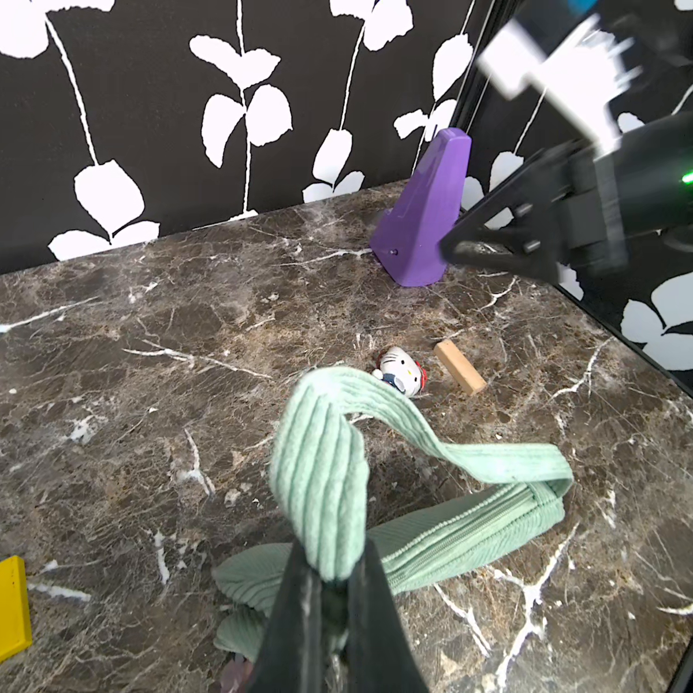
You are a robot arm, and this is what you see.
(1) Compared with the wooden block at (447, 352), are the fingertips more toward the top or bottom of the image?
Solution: The fingertips are closer to the bottom edge than the wooden block at (447, 352).
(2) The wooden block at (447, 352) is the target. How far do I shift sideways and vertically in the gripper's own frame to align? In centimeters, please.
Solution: The alignment correction needed for the wooden block at (447, 352) in the tool frame is 14.8 cm right and 16.2 cm down.
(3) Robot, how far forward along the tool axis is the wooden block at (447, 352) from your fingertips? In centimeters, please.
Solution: 38.7 cm more.
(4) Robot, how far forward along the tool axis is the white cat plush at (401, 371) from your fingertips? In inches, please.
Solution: Estimated 12.5 in.
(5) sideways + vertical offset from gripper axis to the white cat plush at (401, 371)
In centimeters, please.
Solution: Move the gripper 7.5 cm right and 14.7 cm down.
